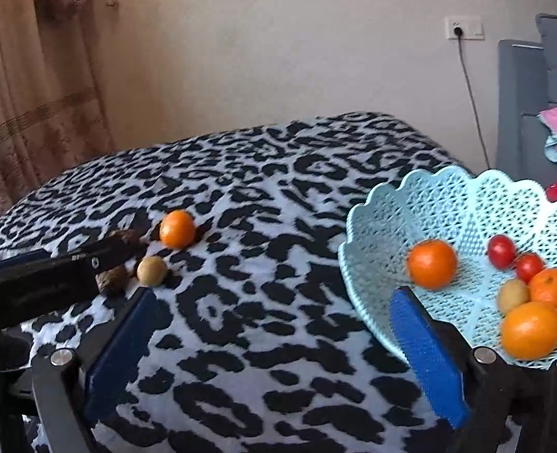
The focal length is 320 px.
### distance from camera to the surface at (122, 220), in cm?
It's about 36.3 centimetres away.

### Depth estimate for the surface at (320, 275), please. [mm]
Looks like 253 millimetres.

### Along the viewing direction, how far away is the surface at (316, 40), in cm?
That's 100.6 centimetres.

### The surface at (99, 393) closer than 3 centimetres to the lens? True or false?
false

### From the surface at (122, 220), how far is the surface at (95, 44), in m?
They're about 1.167 metres apart.

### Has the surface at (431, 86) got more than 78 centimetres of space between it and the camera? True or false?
true

